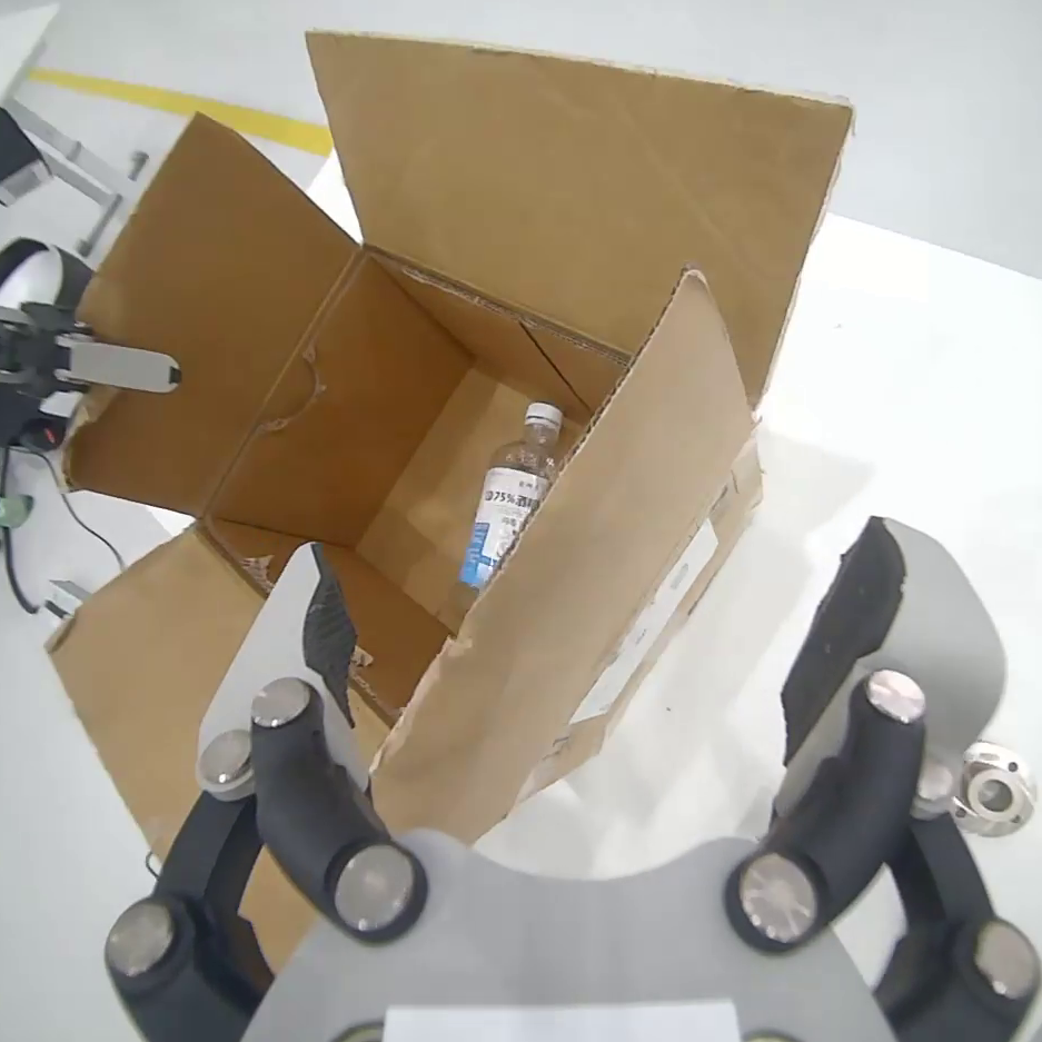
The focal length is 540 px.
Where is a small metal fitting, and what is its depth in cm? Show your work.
Location: (992, 789)
Edges: (985, 837), (1007, 749)
Size in pixels = √((1007 - 985)² + (837 - 749)²) = 91 px
Actual size ≈ 5.5 cm
Distance from the camera = focal length · actual size / size in pixels = 540 · 5.5 / 91 = 32.6 cm
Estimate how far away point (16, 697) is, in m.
1.572
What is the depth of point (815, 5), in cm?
119.0
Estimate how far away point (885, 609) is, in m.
0.085
